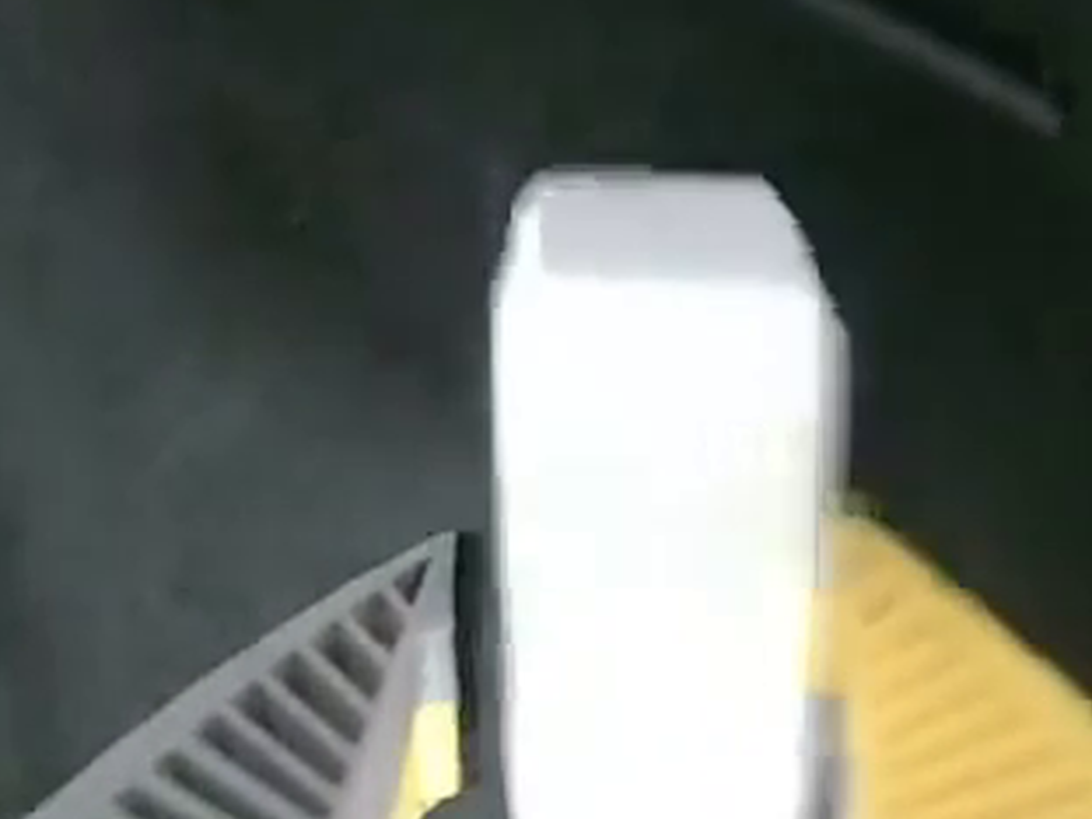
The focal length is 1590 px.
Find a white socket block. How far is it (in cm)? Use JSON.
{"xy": [670, 344], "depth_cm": 10.6}
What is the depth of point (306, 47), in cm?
12.3
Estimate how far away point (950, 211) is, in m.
0.126
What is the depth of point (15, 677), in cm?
14.6
